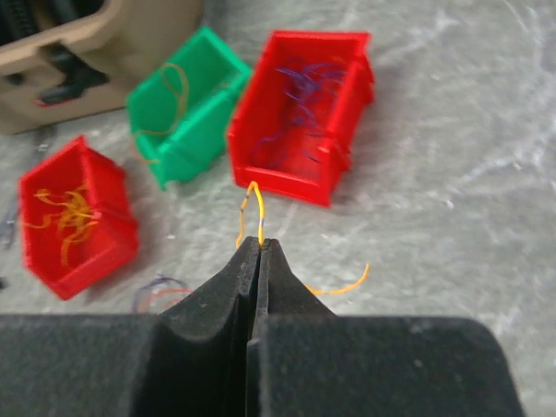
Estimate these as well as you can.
[request] Does the large red bin at pixel x=333, y=48 measure wider than 300 mm across? Write 1 for yes and 0 for no.
[reply] 0
[request] wondering how long the large red bin at pixel x=333, y=48 is
[reply] 181 mm
[request] How far would I have to move to get from the green bin at pixel x=178, y=113 to the large red bin at pixel x=333, y=48 in a straight line?
[reply] 244 mm
